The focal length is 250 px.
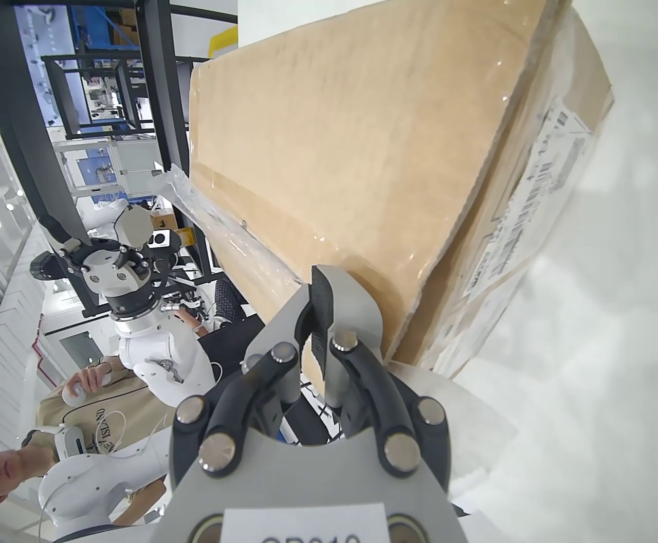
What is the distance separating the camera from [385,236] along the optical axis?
3.63 inches

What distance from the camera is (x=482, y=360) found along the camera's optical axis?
0.862 feet

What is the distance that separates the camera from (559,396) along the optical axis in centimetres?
20.6

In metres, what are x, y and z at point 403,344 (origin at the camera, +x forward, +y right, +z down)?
(0.108, 0.035, 0.035)

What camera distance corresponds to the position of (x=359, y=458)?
0.06 metres

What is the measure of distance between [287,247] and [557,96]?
5.16 inches

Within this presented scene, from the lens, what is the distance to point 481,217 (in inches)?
3.11

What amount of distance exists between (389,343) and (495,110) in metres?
0.09

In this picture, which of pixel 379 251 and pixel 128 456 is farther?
pixel 128 456

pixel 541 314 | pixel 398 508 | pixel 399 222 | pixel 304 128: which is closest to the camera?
pixel 398 508

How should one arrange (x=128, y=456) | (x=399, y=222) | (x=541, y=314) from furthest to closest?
(x=128, y=456), (x=541, y=314), (x=399, y=222)

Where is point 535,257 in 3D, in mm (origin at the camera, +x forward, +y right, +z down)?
(199, 178, -7)

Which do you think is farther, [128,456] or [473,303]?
[128,456]

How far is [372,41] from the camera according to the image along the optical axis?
0.264 feet

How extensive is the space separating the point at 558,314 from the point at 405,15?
9.50 inches

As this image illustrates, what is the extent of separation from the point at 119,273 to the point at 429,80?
391 mm

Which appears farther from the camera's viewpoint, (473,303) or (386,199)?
(473,303)

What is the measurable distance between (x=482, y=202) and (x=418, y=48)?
0.166 ft

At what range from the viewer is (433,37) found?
0.07 metres

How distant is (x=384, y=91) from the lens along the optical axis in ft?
0.26

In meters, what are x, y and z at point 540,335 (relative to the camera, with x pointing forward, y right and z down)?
(0.211, 0.194, 0.062)

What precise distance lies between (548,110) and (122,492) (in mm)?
769

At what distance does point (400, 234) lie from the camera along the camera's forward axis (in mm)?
87
